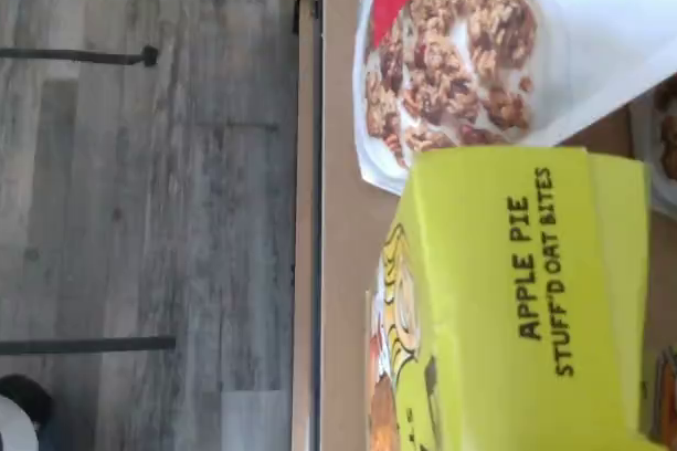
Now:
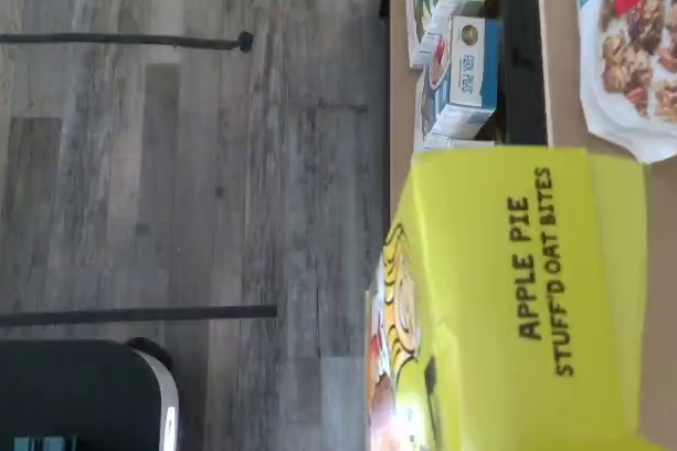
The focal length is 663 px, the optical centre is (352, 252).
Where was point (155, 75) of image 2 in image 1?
[51, 91]
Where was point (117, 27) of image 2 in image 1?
[13, 40]
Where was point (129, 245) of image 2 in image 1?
[17, 273]
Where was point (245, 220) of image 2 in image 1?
[144, 245]
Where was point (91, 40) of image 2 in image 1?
out of view
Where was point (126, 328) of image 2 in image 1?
[10, 362]
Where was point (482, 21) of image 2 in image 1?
hidden
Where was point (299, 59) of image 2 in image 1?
[207, 75]
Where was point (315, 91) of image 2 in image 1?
[223, 108]
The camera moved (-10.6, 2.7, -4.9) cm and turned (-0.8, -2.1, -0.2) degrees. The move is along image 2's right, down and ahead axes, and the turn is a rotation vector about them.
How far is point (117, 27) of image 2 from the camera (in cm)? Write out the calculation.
Match in image 1: (13, 40)
Lens distortion: small
Without the rotation = (13, 40) rotated by (0.8, 2.1, 0.2) degrees = (42, 32)
Parallax in x = 42 - 117 = -75 px
Pixels from centre = 42 - 352 = -310 px
Depth = (focal length * move right - pixels from centre * move ahead) / parallax = (663 * (-10.6) - (-310) * (-4.9)) / (-75) = (-7027.8 - 1519) / (-75) = -8546.8 / (-75) = 114.0 cm
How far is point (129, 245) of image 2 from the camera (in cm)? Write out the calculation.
Match in image 1: (17, 273)
Lens distortion: small
Without the rotation = (17, 273) rotated by (0.8, 2.1, 0.2) degrees = (47, 262)
Parallax in x = 47 - 129 = -82 px
Pixels from centre = 47 - 352 = -305 px
Depth = (focal length * move right - pixels from centre * move ahead) / parallax = (663 * (-10.6) - (-305) * (-4.9)) / (-82) = (-7027.8 - 1494.5) / (-82) = -8522.3 / (-82) = 103.9 cm
